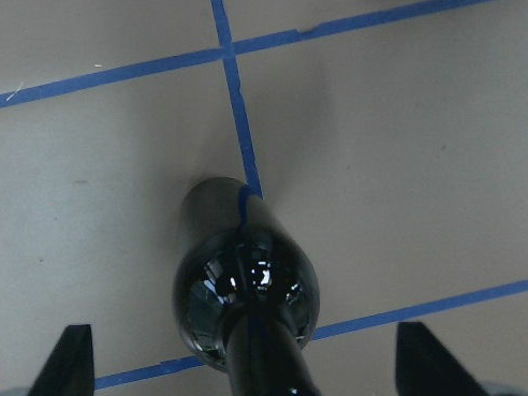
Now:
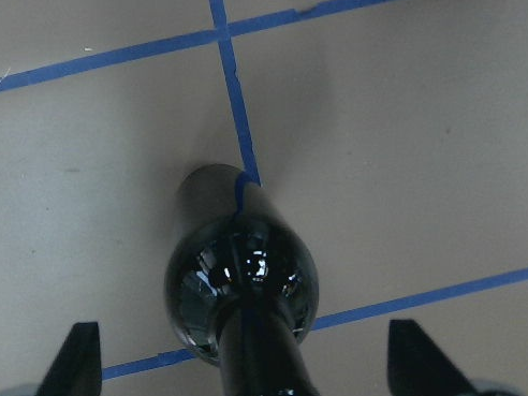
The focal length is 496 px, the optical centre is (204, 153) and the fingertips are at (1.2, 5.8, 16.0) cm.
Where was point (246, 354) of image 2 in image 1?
[254, 357]
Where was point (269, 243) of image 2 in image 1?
[273, 254]
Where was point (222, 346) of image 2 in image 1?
[229, 350]
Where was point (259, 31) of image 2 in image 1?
[262, 50]
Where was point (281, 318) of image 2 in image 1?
[285, 325]
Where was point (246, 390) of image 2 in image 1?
[253, 390]
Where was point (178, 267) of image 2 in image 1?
[186, 277]
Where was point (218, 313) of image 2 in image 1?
[225, 320]
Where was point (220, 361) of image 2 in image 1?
[227, 365]
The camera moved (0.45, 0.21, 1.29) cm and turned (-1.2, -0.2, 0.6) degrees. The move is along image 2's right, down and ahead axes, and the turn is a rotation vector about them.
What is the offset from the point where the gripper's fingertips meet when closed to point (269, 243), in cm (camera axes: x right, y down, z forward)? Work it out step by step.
Match in image 1: (273, 254)
Lens distortion: small
Corrected for the turn = (273, 254) rotated by (1.2, 0.2, -0.6) degrees = (275, 243)
Shift in x = 275 - 269 = 6 px, too small to triangulate
Depth ~ 22.0 cm
Right of the camera = (x - centre x) * depth / focal length = (269 - 204) * 22.0 / 496 = 2.9 cm
Down from the camera = (y - centre y) * depth / focal length = (243 - 153) * 22.0 / 496 = 4.0 cm
From the fingertips = (right, down, depth) - fingertips = (2.9, 4.0, 22.0) - (1.2, 5.8, 16.0) = (1.7, -1.8, 6.0) cm
If I closed now, would that point be between the fingertips? no
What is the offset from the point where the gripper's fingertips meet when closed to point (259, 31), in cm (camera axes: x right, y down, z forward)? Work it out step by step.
Match in image 1: (262, 50)
Lens distortion: small
Corrected for the turn = (262, 50) rotated by (1.2, 0.2, -0.6) degrees = (263, 38)
Shift in y = 38 - 31 = 7 px, too small to triangulate
Depth ~ 35.7 cm
Right of the camera = (x - centre x) * depth / focal length = (259 - 204) * 35.7 / 496 = 4.0 cm
Down from the camera = (y - centre y) * depth / focal length = (31 - 153) * 35.7 / 496 = -8.8 cm
From the fingertips = (right, down, depth) - fingertips = (4.0, -8.8, 35.7) - (1.2, 5.8, 16.0) = (2.8, -14.6, 19.7) cm
If I closed now, would that point be between the fingertips? no
